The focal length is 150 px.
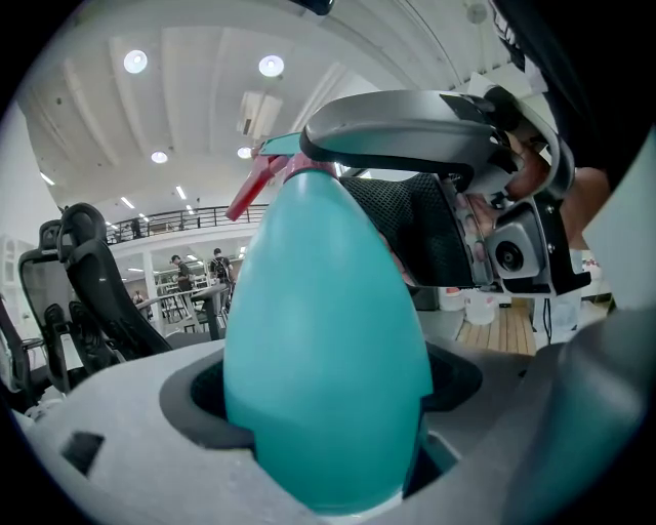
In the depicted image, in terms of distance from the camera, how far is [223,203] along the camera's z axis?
16.310 feet

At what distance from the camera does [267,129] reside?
3684 millimetres

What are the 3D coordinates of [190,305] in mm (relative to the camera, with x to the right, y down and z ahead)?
(-1390, 430, 1216)

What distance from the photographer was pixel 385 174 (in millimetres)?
2360

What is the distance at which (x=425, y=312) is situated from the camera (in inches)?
60.68

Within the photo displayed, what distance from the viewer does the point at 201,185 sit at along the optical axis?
14.440 ft

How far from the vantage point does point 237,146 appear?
4250 millimetres

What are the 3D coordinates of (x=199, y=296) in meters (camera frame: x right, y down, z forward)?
(-0.585, 0.157, 0.571)

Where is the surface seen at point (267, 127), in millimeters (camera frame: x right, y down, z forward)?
(-1860, -4070, 3604)

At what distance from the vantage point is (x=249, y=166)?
17.191 feet

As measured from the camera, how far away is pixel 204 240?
4.404 meters

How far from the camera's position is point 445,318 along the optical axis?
1.268 meters
